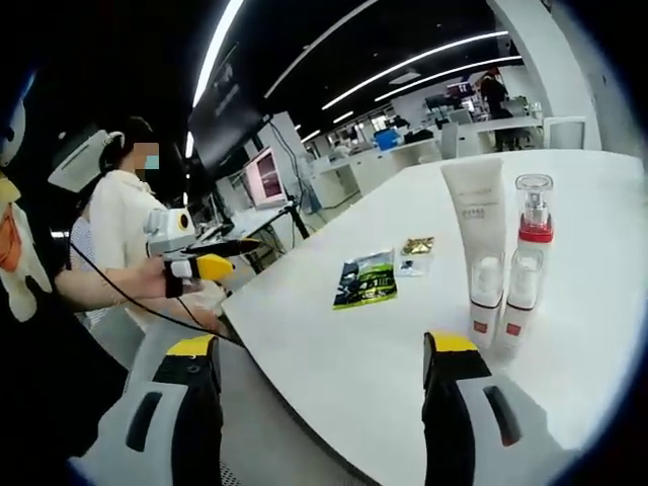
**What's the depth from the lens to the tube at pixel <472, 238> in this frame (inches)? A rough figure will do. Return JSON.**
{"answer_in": 7}

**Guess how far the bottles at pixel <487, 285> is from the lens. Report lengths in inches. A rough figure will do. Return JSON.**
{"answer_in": 5}

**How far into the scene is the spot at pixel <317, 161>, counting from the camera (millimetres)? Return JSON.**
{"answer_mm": 3811}

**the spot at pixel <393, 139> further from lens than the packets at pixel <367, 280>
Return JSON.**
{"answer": true}

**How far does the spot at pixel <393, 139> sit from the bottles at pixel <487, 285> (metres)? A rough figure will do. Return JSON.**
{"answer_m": 2.91}

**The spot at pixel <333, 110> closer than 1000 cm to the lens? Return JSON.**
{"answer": true}

